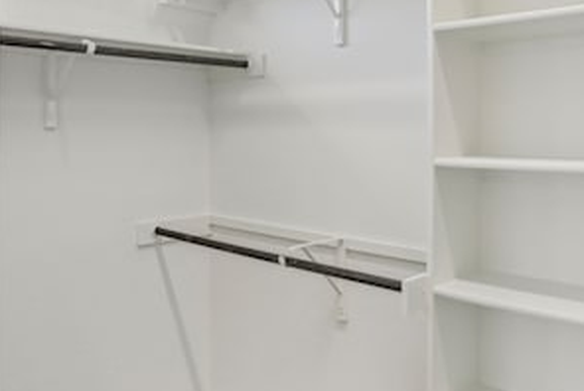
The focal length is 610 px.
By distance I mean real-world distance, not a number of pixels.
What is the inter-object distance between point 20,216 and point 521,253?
64.7 inches

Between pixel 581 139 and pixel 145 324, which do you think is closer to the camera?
pixel 581 139

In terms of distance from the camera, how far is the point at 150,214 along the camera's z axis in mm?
2514

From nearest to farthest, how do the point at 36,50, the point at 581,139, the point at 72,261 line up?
the point at 581,139 → the point at 36,50 → the point at 72,261

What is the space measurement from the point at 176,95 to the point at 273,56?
0.46 m

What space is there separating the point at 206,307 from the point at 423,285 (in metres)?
1.37

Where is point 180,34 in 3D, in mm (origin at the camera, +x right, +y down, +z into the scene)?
(-458, -669, 2493)

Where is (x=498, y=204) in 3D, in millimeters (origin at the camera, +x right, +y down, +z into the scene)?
(586, 21, 1728)

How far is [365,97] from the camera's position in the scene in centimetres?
204

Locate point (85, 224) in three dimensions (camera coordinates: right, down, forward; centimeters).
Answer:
(-77, 10, 234)

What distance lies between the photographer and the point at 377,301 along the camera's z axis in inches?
82.7

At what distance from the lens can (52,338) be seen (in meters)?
2.30

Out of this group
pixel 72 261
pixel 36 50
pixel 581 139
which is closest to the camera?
pixel 581 139

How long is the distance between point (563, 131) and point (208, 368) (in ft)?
6.04

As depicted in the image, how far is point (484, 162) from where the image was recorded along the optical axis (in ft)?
4.77

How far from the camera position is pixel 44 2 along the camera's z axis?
6.95 ft

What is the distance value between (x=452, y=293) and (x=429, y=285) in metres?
0.06

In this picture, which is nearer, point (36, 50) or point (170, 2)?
point (36, 50)

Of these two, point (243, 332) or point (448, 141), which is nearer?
point (448, 141)

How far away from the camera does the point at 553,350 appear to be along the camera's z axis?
1.67 metres

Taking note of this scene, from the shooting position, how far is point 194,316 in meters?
2.72

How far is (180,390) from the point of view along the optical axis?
2696mm

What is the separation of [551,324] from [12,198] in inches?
68.9
